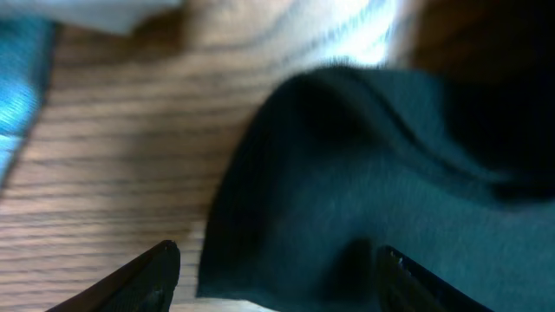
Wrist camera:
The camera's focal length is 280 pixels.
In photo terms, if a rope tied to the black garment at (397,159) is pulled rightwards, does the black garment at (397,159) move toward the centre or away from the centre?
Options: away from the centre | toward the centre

away from the centre

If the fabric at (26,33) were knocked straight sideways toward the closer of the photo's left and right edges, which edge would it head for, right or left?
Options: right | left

left

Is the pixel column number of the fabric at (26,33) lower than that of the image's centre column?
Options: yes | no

yes

